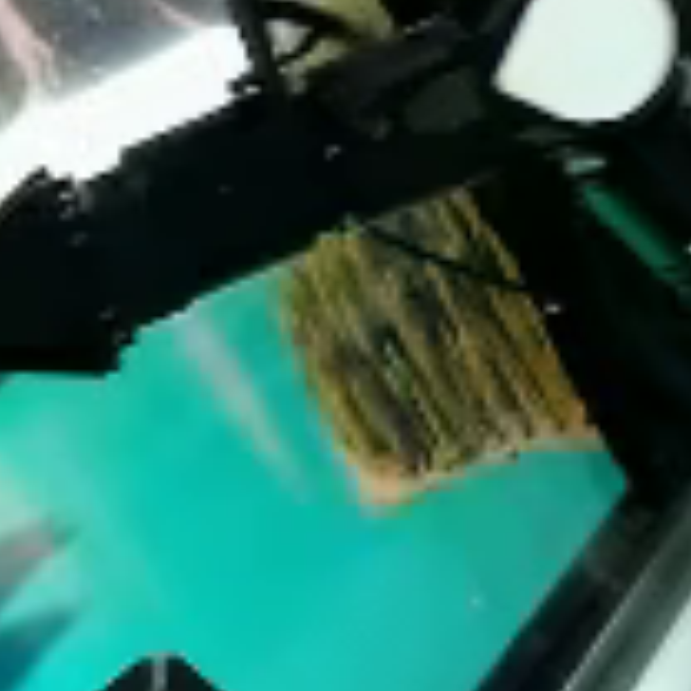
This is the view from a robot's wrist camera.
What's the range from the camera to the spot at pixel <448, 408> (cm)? 90.5 cm
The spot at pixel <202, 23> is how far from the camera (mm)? 867 mm
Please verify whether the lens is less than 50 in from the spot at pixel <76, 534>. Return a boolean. true
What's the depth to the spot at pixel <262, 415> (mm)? 792 mm
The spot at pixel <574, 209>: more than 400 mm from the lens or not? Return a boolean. true
